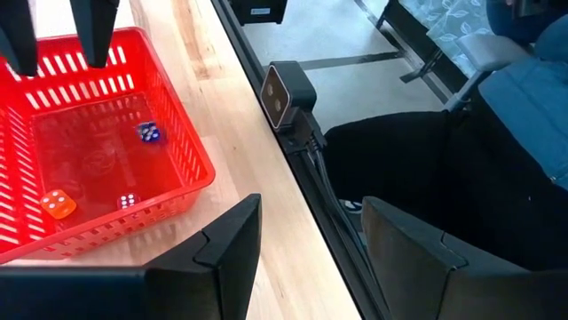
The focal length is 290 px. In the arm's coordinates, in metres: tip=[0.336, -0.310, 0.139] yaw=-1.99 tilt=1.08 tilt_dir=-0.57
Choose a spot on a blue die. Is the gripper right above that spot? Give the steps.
Blue die: at (148, 132)
Spot straight below the gripper: (257, 298)
Offset right in the image ≈ -0.103 m
Offset up in the image ≈ 0.117 m
Image right, in the arm's axes = (cos(yaw), sin(yaw)) = (cos(-1.99), sin(-1.99)) = (-0.407, -0.913)
Image up, in the arm's axes = (-sin(yaw), cos(yaw)) = (0.913, -0.407)
Move = offset right · image right + offset up · image up = -0.103 · (-0.407, -0.913) + 0.117 · (0.913, -0.407) = (0.149, 0.046) m
New position = tip + move = (0.336, -0.310) + (0.149, 0.046) = (0.485, -0.264) m
Distance to move = √(0.149² + 0.046²) = 0.156 m
Lined up (within 0.02 m)? 0.156 ≥ 0.02, so no
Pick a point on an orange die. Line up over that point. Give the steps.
Orange die: at (58, 204)
Spot straight below the gripper: (257, 298)
Offset right in the image ≈ -0.138 m
Offset up in the image ≈ 0.044 m
Image right, in the arm's axes = (cos(yaw), sin(yaw)) = (cos(-1.99), sin(-1.99)) = (-0.407, -0.913)
Image up, in the arm's axes = (-sin(yaw), cos(yaw)) = (0.913, -0.407)
Move = offset right · image right + offset up · image up = -0.138 · (-0.407, -0.913) + 0.044 · (0.913, -0.407) = (0.096, 0.108) m
New position = tip + move = (0.336, -0.310) + (0.096, 0.108) = (0.432, -0.202) m
Distance to move = √(0.096² + 0.108²) = 0.144 m
Lined up before moving (within 0.02 m)? 0.144 ≥ 0.02, so no
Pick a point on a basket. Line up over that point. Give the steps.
Basket: at (74, 150)
Spot straight below the gripper: (257, 298)
Offset right in the image ≈ -0.151 m
Offset up in the image ≈ 0.094 m
Image right, in the arm's axes = (cos(yaw), sin(yaw)) = (cos(-1.99), sin(-1.99)) = (-0.407, -0.913)
Image up, in the arm's axes = (-sin(yaw), cos(yaw)) = (0.913, -0.407)
Move = offset right · image right + offset up · image up = -0.151 · (-0.407, -0.913) + 0.094 · (0.913, -0.407) = (0.147, 0.100) m
New position = tip + move = (0.336, -0.310) + (0.147, 0.100) = (0.483, -0.210) m
Distance to move = √(0.147² + 0.100²) = 0.178 m
Lined up before moving (within 0.02 m)? 0.178 ≥ 0.02, so no
